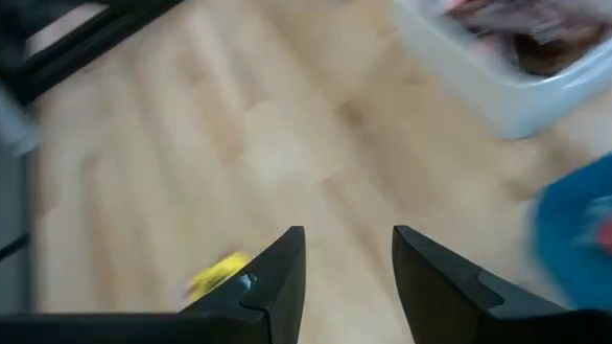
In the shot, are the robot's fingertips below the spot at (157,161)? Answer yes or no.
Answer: Yes.
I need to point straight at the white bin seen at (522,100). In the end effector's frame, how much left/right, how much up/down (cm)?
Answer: Right by 11.9cm and up by 3.0cm.
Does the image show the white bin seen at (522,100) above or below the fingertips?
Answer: Above.
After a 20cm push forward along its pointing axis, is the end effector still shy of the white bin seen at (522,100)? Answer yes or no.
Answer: No.
